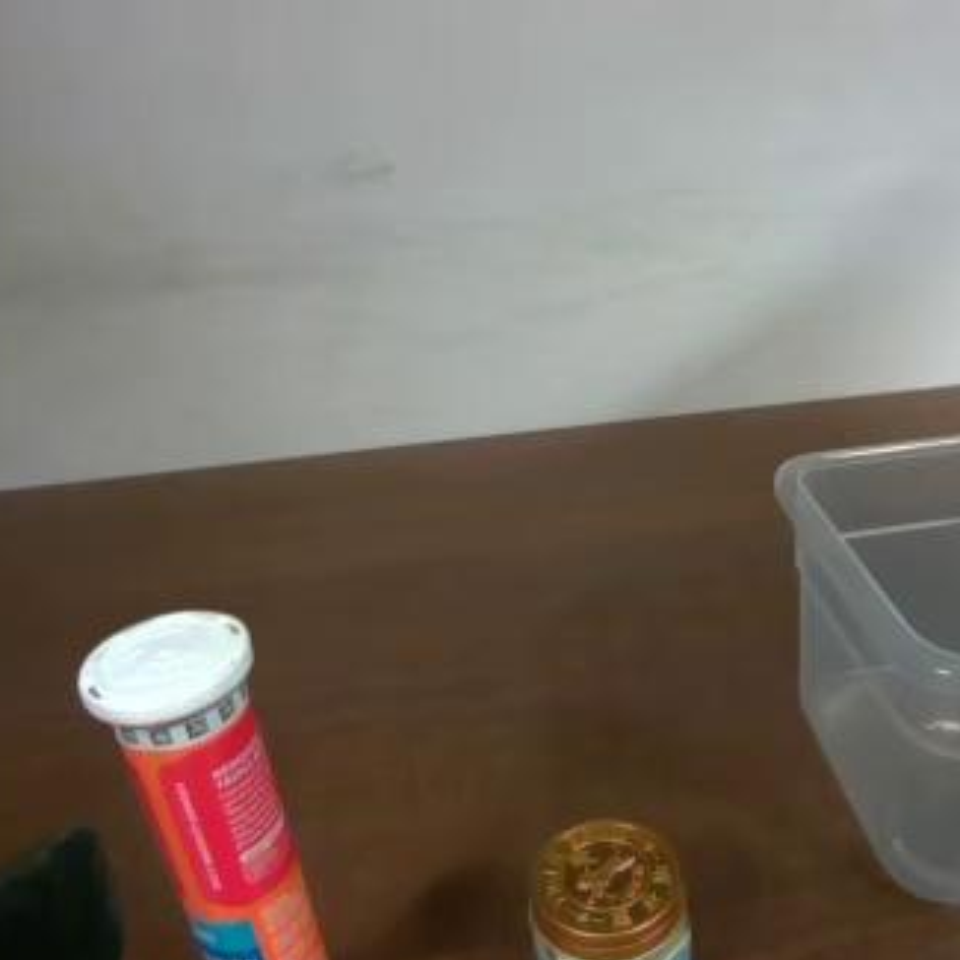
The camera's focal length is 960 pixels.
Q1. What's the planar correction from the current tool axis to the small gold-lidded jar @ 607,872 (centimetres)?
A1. The gripper should go 0.6 centimetres to the right and 11.5 centimetres down.

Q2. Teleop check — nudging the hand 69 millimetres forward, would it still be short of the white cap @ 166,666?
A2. yep

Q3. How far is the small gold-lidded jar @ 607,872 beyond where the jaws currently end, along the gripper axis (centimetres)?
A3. 11.3 centimetres along the approach axis.

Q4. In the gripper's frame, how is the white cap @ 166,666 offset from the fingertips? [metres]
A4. Using the gripper's own axes, the move from the fingertips to the white cap @ 166,666 is 0.086 metres to the left, 0.039 metres down and 0.094 metres forward.

